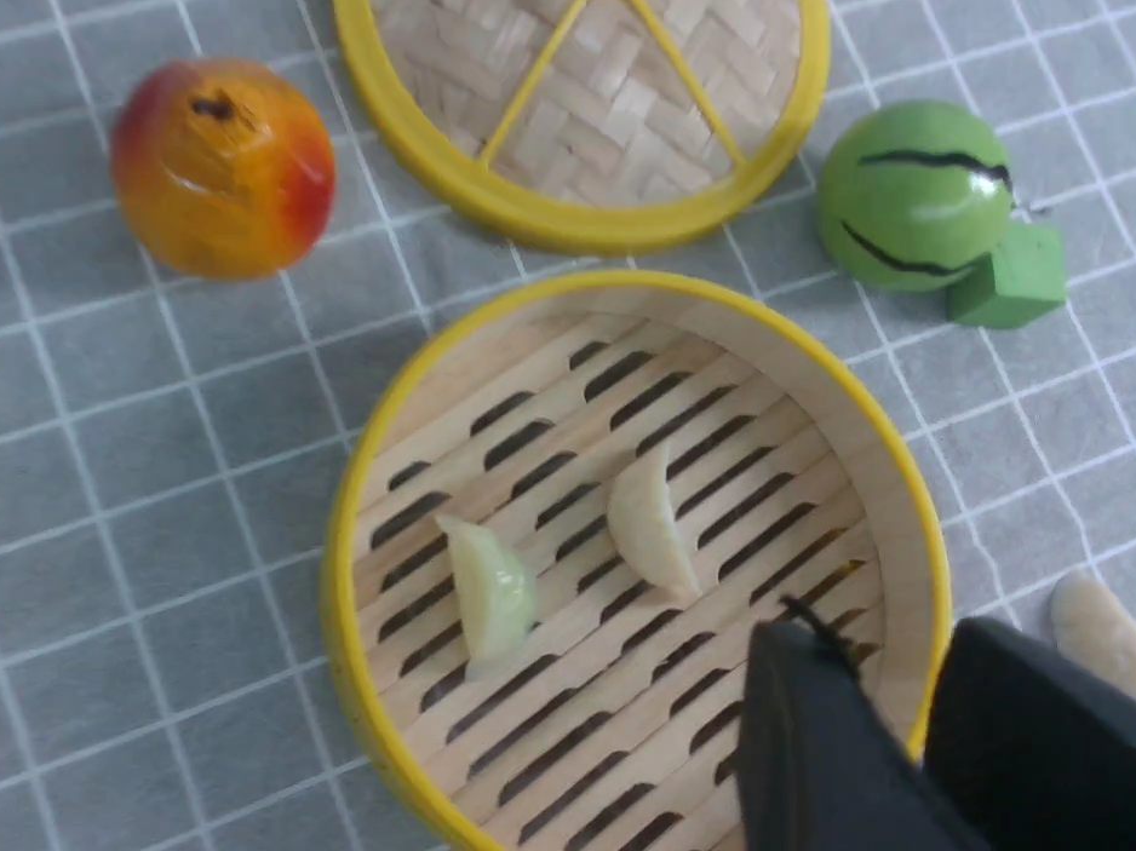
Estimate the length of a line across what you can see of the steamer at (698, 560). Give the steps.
Real size ≈ 21.9 cm
Opposite edges: (323, 560), (947, 560)
Size in the image = 947 - 323 = 624 px
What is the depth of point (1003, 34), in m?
0.541
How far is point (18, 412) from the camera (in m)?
0.400
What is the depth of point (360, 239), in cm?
44.1
